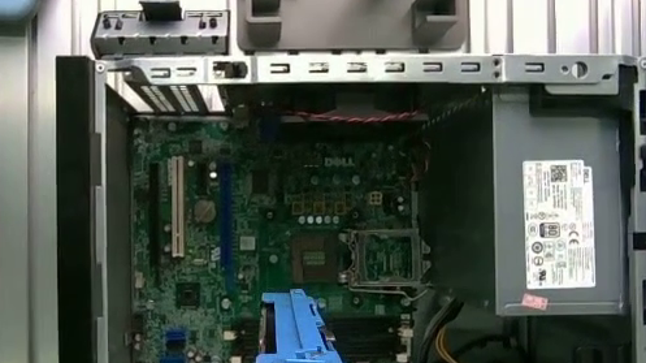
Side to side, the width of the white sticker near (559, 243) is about 4.1 centimeters.
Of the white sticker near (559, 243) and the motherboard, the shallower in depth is the white sticker.
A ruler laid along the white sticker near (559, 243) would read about 7.6 centimeters.
